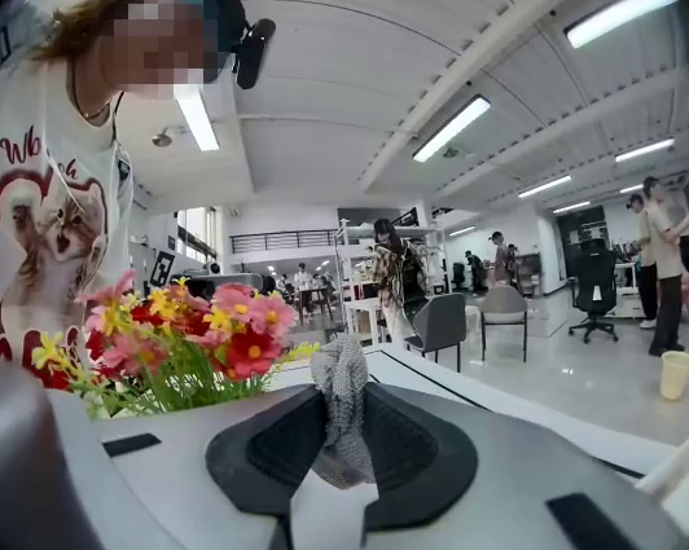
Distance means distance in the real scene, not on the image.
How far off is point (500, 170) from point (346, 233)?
11.047 feet

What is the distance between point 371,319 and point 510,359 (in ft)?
5.29

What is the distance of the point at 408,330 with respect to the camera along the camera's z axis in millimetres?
1768

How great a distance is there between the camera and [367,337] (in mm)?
2749

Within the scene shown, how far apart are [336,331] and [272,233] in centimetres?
344.7

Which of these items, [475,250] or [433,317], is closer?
[433,317]

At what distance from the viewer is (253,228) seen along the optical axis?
5.19 metres

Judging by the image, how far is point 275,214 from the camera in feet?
16.93

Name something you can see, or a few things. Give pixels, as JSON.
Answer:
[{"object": "bunched grey cloth", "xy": [343, 392]}]

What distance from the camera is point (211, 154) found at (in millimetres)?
2177

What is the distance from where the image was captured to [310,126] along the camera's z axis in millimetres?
2111

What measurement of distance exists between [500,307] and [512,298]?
147 mm

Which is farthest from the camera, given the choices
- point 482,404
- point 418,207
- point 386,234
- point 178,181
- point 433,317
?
point 418,207

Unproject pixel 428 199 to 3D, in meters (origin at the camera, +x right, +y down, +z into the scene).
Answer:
(1.854, -1.695, 4.046)

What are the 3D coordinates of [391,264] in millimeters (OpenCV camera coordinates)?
(430, -96, 1748)

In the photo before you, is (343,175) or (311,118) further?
(343,175)

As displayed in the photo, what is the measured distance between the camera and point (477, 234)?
166.13 inches

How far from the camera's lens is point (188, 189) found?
278.7 cm
